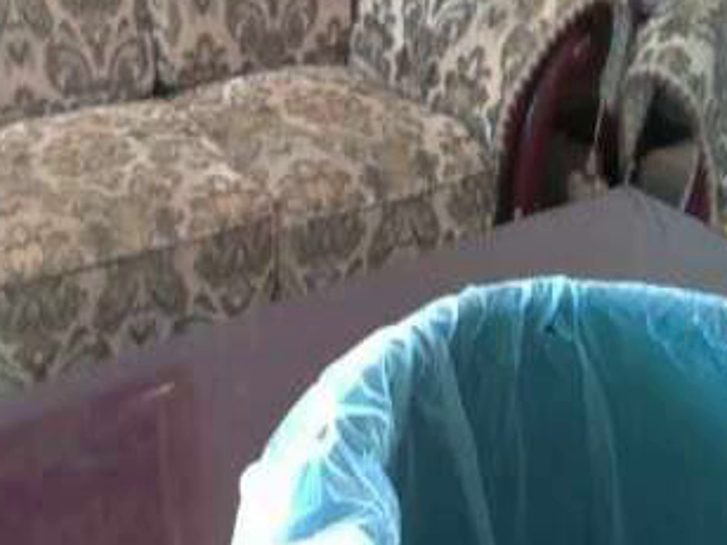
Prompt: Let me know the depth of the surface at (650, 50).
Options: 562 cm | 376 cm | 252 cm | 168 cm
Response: 168 cm

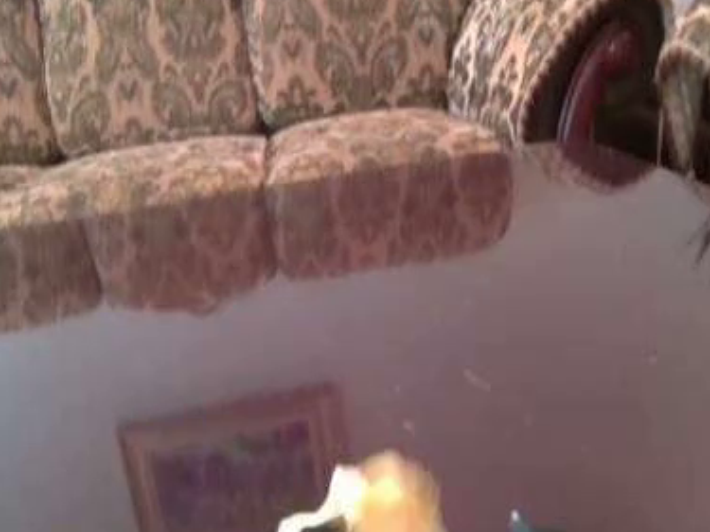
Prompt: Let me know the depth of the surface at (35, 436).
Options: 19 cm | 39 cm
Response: 39 cm

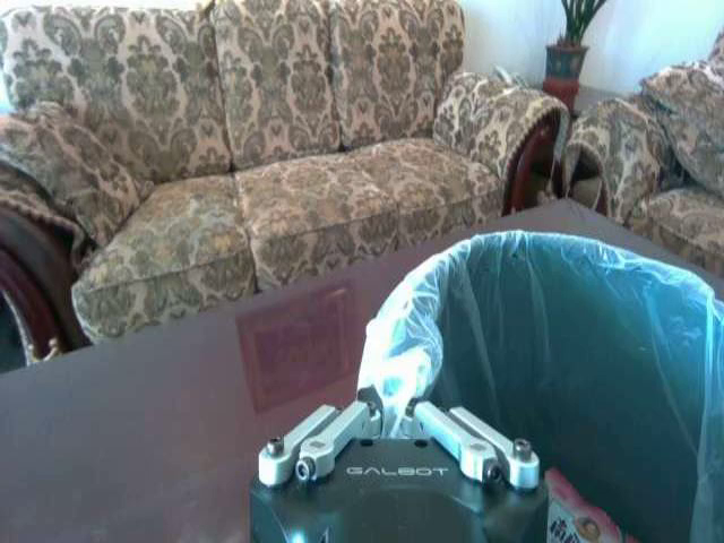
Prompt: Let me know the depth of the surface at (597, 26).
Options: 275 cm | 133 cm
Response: 275 cm

